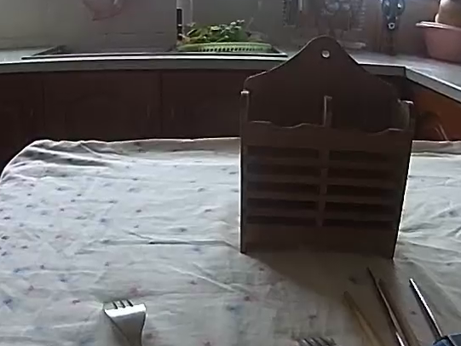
Prompt: Is the wooden holder at (327, 131) less than 6 cm wide from edge to edge?
Response: no

Prompt: Determine whether the wooden holder at (327, 131) must move left or right to become horizontally centred in the image.
Response: left

